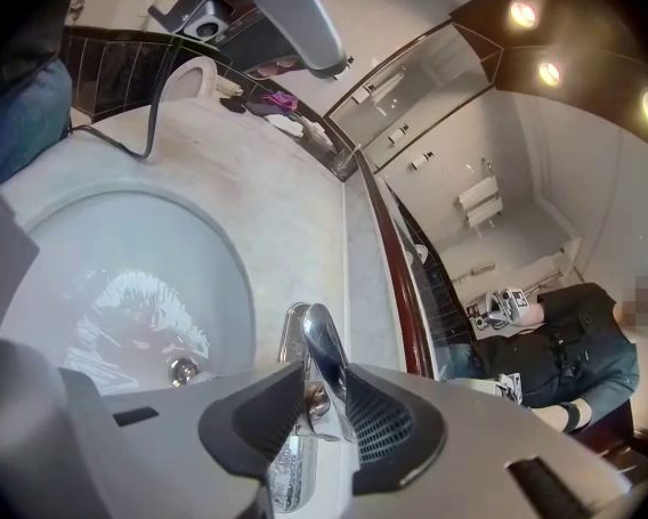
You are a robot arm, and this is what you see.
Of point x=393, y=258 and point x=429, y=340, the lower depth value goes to point x=429, y=340.
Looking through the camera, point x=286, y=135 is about 0.629 metres away.
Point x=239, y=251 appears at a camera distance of 0.234 metres.
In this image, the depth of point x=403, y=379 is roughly 0.067 metres.
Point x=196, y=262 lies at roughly 0.188 metres from the camera.
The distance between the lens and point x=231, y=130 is 0.379 metres.
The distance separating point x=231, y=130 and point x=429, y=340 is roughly 0.624 metres.
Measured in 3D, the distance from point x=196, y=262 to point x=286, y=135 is 0.678 metres.
